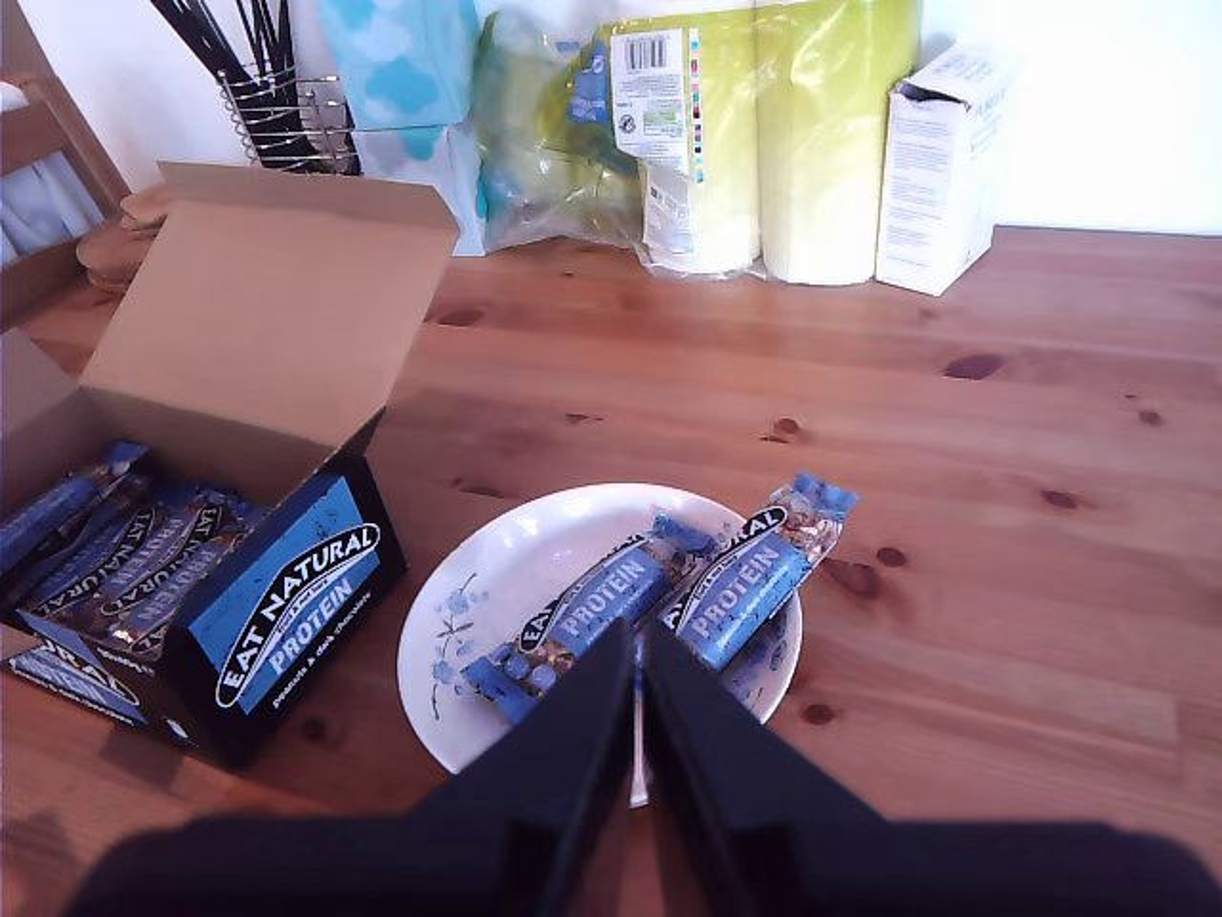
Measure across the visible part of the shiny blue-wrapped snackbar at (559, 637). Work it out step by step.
Actual span ≈ 14.0 cm
Endpoints: (489, 697), (691, 528)
Span in the image = √((691 - 489)² + (697 - 528)²) = 263 px
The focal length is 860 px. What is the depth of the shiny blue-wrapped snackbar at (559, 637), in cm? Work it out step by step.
Distance from the camera = focal length × actual span / span in the image = 860 × 14.0 / 263 = 45.8 cm
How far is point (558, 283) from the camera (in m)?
0.761
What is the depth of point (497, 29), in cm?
75.2
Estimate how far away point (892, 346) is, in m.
0.624
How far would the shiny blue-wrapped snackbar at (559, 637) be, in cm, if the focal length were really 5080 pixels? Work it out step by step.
Distance from the camera = focal length × actual span / span in the image = 5080 × 14.0 / 263 = 270.4 cm
